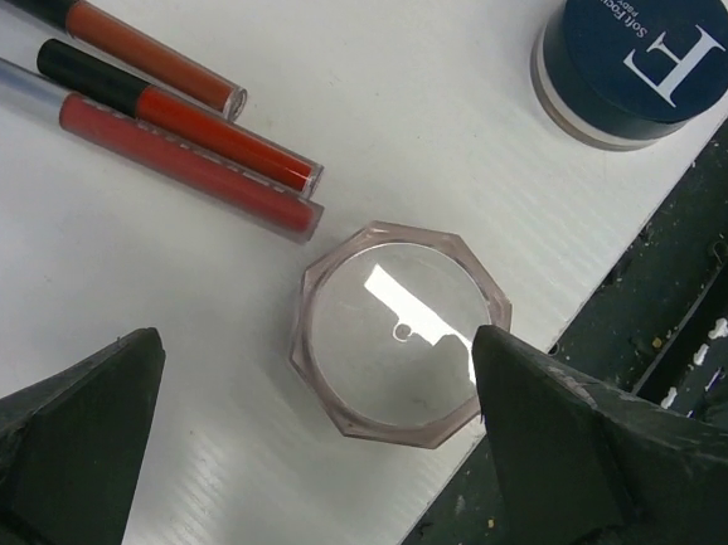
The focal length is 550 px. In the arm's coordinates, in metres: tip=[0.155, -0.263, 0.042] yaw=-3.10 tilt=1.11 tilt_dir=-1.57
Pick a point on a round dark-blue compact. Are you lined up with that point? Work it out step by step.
Round dark-blue compact: pixel (645, 49)
Spot straight below the gripper: (316, 341)
Gap right in the picture ≈ 0.114 m
Gap up in the picture ≈ 0.099 m
Picture right, in the arm's axes = (cos(yaw), sin(yaw)) = (cos(-3.10), sin(-3.10)) = (-0.999, -0.042)
Picture up, in the arm's axes = (-sin(yaw), cos(yaw)) = (0.042, -0.999)
Move = gap right × picture right + gap up × picture up = 0.114 × (-0.999, -0.042) + 0.099 × (0.042, -0.999) = (-0.110, -0.104) m
Target = tip + move = (0.155, -0.263) + (-0.110, -0.104) = (0.045, -0.367) m
Length of the move = √((-0.110)² + (-0.104)²) = 0.151 m
Lined up (within 0.02 m)? 0.151 ≥ 0.02, so no
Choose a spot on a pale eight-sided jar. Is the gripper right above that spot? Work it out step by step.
Pale eight-sided jar: pixel (398, 331)
Spot straight below the gripper: (316, 341)
Gap right in the picture ≈ 0.025 m
Gap up in the picture ≈ 0.003 m
Picture right, in the arm's axes = (cos(yaw), sin(yaw)) = (cos(-3.10), sin(-3.10)) = (-0.999, -0.042)
Picture up, in the arm's axes = (-sin(yaw), cos(yaw)) = (0.042, -0.999)
Move = gap right × picture right + gap up × picture up = 0.025 × (-0.999, -0.042) + 0.003 × (0.042, -0.999) = (-0.025, -0.004) m
Target = tip + move = (0.155, -0.263) + (-0.025, -0.004) = (0.130, -0.267) m
Length of the move = √((-0.025)² + (-0.004)²) = 0.025 m
Lined up (within 0.02 m)? 0.025 ≥ 0.02, so no
